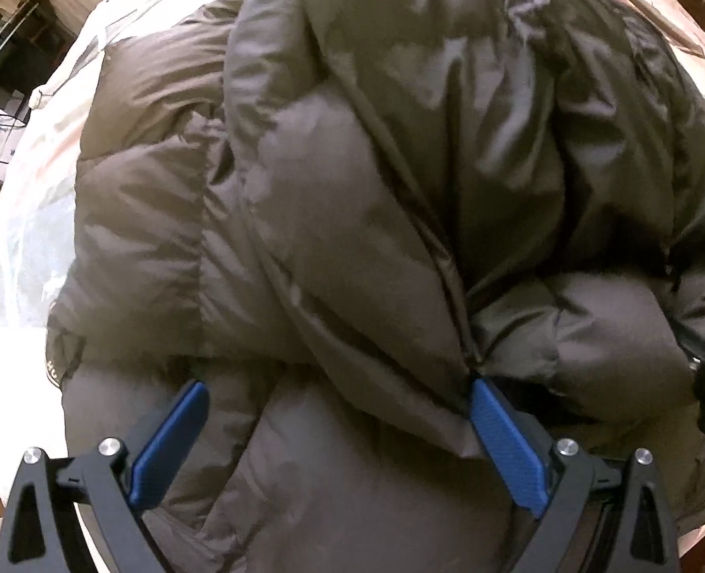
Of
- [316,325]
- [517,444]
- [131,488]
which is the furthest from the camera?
[316,325]

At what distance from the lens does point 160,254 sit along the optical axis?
147mm

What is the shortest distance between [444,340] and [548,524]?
0.223 ft

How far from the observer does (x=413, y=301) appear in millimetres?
100

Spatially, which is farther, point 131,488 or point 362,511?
point 362,511

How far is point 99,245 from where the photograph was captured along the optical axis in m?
0.143

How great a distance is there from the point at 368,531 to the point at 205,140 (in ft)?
0.725

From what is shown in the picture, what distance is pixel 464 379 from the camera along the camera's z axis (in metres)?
0.105

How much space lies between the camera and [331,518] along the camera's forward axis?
0.131 m

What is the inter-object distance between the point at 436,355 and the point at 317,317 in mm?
42

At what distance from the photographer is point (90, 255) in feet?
0.473

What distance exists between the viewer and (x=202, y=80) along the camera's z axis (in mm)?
143

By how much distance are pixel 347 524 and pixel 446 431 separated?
0.083 meters

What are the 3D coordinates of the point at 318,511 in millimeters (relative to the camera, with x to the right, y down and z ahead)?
(-16, 116, 133)

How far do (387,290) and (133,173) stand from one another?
0.154 metres

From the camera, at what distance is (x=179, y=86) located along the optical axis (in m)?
0.144

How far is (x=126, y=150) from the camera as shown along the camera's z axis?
0.145 meters

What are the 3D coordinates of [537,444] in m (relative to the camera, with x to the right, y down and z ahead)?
(0.051, 0.043, 0.068)

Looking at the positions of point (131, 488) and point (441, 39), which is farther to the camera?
point (441, 39)

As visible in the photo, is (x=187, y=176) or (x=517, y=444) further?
(x=187, y=176)

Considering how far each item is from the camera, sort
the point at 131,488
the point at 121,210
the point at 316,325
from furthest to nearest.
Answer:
the point at 121,210 → the point at 316,325 → the point at 131,488

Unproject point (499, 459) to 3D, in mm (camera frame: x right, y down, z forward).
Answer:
(47, 53, 81)

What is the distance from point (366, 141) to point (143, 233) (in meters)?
0.129
